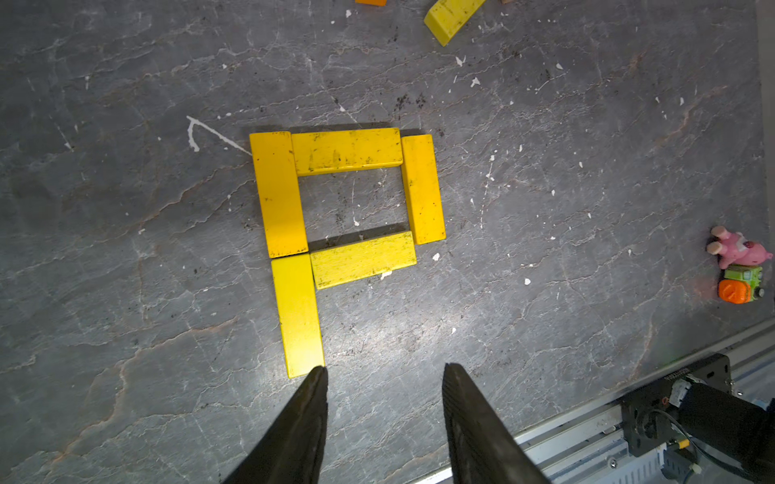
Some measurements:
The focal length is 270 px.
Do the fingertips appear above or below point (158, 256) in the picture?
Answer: Below.
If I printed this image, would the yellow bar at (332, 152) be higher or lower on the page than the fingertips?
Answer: Higher.
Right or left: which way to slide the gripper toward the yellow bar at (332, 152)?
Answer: Left.
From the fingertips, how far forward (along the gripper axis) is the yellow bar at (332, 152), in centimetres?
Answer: 16.0 cm.
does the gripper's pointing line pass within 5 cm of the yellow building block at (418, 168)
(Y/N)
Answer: Y.
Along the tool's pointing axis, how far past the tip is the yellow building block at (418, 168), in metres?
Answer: 0.175 m.
